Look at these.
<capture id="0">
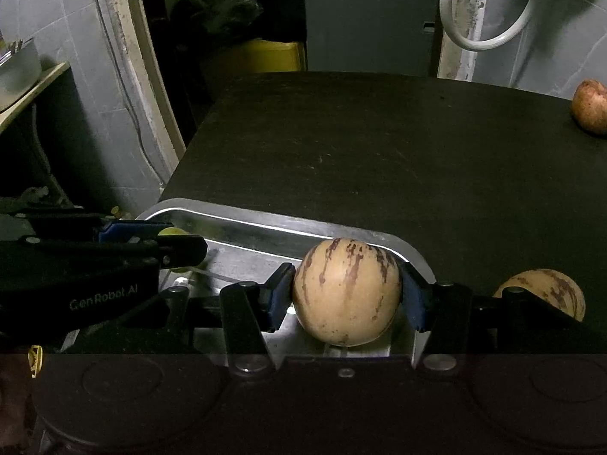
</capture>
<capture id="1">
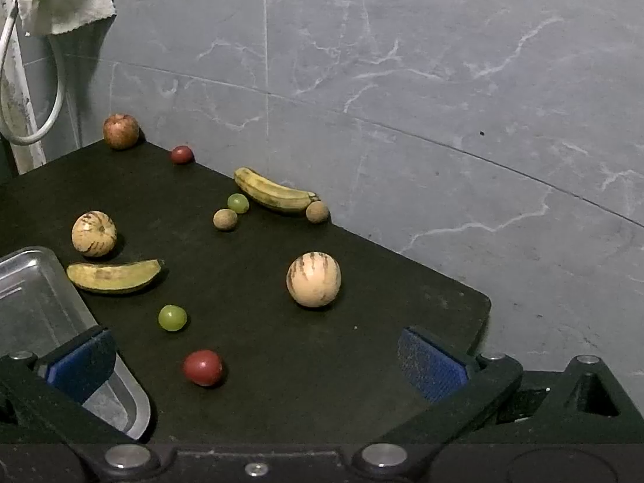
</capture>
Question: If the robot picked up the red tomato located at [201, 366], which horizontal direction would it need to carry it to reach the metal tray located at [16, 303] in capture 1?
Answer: left

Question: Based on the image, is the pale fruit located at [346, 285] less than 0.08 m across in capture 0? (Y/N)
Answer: Y

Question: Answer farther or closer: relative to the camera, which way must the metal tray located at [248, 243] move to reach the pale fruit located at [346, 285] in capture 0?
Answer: closer

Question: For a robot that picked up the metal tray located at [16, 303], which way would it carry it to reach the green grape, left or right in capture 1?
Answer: right

